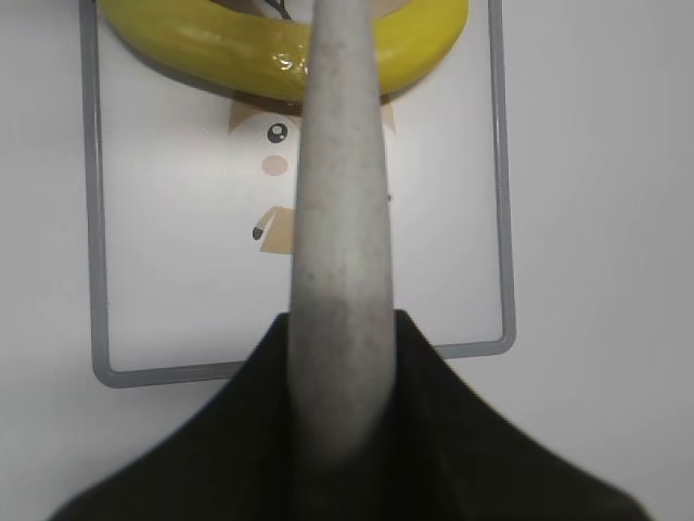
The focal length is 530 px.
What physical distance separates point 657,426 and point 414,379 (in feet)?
0.98

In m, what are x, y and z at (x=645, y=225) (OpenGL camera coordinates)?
(0.176, 0.009, -0.319)

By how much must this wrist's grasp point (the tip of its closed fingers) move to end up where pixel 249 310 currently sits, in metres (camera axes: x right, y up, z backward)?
(-0.051, -0.011, -0.158)

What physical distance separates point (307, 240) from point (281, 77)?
198 millimetres

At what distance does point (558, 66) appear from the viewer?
312mm

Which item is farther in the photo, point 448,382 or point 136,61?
point 136,61

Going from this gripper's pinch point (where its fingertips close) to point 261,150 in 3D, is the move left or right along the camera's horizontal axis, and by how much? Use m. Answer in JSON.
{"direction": "left", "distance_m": 0.045}

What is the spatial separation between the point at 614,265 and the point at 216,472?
1.001 ft

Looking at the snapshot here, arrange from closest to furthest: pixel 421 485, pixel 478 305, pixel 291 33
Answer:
pixel 421 485
pixel 291 33
pixel 478 305

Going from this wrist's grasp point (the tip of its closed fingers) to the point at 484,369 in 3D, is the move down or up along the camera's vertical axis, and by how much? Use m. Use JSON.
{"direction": "down", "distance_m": 0.048}

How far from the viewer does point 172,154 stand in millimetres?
275

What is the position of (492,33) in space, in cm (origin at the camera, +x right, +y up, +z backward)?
(8.1, 11.7, -30.3)

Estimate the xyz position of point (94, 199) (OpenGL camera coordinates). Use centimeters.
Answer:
(-12.8, 2.1, -27.0)

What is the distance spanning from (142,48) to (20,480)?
0.22 metres

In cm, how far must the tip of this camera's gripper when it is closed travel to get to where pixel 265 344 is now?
2.7

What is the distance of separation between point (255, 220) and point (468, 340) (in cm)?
13.4

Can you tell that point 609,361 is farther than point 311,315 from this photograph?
Yes

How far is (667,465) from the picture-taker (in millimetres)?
318

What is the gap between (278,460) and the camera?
7.7 cm

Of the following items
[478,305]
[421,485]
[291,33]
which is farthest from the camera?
[478,305]

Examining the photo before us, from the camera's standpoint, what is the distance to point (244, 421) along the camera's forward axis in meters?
0.08

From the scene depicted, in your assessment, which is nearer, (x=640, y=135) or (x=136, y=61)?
(x=136, y=61)

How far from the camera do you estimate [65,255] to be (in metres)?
0.27

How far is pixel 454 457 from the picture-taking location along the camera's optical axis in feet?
0.22

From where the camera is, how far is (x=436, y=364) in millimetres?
93

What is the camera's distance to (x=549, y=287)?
12.19 inches

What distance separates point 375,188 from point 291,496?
5.2 centimetres
